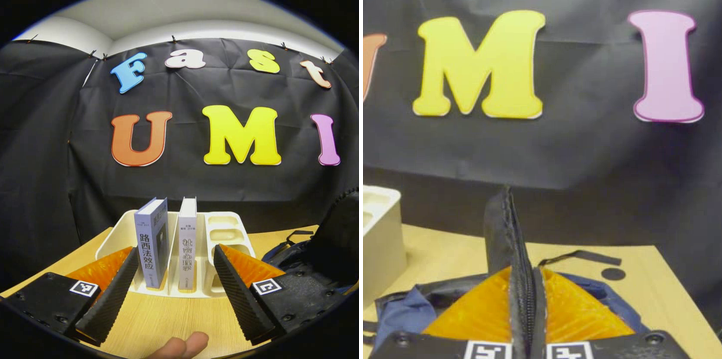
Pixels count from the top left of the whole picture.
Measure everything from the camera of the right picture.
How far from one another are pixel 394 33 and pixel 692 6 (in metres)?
0.809

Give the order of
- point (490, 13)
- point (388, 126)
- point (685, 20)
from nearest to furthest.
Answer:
point (685, 20), point (490, 13), point (388, 126)

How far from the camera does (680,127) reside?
22.02 inches

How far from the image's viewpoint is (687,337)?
365 mm

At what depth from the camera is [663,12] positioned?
19.79 inches

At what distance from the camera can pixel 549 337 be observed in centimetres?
8.1

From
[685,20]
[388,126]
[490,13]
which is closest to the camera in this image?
[685,20]

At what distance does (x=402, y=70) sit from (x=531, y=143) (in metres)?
0.434

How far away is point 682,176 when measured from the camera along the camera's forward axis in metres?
0.601

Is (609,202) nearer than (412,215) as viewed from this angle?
Yes

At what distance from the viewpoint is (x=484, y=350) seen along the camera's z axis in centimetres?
7.0

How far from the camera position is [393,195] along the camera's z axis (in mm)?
499

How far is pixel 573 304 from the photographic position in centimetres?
10.5

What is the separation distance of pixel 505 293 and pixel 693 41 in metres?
0.664

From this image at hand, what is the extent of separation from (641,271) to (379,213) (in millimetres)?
561

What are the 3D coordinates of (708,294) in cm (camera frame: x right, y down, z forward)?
(48.5, 37.9, 65.5)

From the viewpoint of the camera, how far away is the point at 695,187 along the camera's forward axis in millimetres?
605

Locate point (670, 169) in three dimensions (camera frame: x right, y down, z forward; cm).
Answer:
(29.1, -2.2, 59.9)

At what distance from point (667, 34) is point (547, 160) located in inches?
16.90

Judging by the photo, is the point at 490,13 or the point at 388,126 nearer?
the point at 490,13

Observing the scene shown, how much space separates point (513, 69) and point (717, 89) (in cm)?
47.4

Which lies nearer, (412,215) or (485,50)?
(485,50)

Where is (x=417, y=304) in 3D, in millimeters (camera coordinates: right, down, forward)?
(-194, 231, 385)
